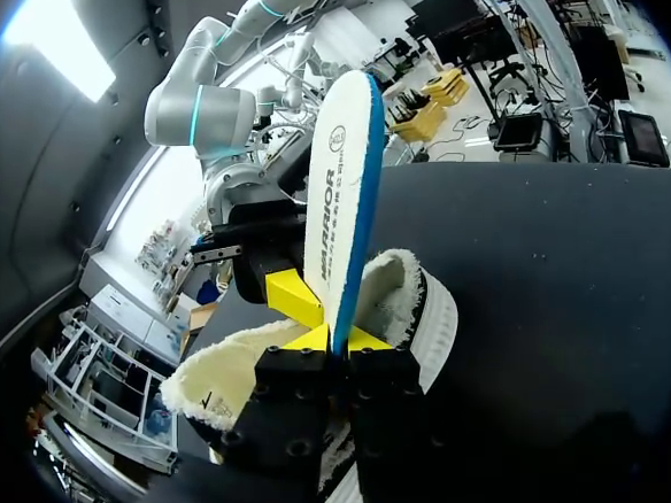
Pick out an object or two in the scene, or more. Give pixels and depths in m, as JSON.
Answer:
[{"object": "insole", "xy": [338, 185], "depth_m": 0.091}, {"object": "shoe", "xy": [228, 376], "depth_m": 0.108}]

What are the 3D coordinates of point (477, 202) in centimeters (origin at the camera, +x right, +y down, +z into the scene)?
(12.5, -4.2, 18.5)

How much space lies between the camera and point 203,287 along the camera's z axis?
3.681 meters

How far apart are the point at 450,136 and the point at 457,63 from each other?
6.292 feet

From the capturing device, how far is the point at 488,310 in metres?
0.129

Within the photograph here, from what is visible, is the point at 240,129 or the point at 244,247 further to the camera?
the point at 240,129

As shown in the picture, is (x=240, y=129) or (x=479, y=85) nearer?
(x=240, y=129)

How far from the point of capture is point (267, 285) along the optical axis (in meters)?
0.143

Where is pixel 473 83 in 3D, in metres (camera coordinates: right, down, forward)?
(1.592, -1.906, 1.945)

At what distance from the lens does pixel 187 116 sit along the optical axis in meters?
0.227

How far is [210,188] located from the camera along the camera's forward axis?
25.4 centimetres

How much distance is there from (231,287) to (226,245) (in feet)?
1.528

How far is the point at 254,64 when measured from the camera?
3.616m

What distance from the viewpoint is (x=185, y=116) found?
226mm

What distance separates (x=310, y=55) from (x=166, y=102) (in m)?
1.336

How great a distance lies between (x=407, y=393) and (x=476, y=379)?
75 mm

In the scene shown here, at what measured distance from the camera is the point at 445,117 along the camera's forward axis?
1932 millimetres

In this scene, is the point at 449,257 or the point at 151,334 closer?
the point at 449,257
